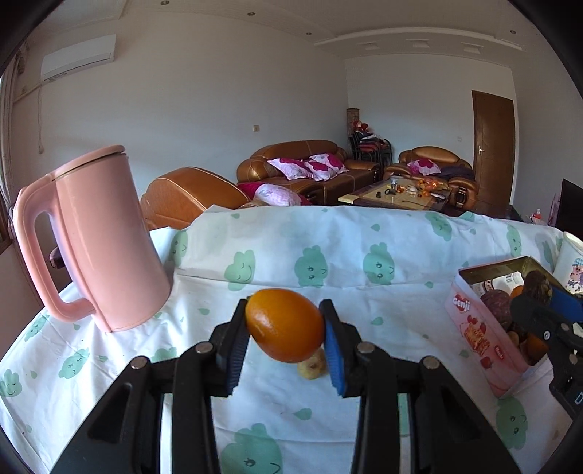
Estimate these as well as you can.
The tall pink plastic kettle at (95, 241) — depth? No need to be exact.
Around 18 cm.
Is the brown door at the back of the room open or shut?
The brown door at the back is shut.
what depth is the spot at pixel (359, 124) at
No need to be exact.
It's roughly 359 cm from the lens.
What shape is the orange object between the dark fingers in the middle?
It is round, like a ball.
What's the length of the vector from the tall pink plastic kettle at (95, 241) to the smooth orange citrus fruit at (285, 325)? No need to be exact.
About 22 cm.
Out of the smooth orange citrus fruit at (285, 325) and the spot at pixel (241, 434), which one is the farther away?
The spot at pixel (241, 434), it's more distant.
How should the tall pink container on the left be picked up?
By its side handle, keeping it upright.
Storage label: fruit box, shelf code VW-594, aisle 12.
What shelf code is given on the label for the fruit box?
The shelf code for the fruit box is VW-594.
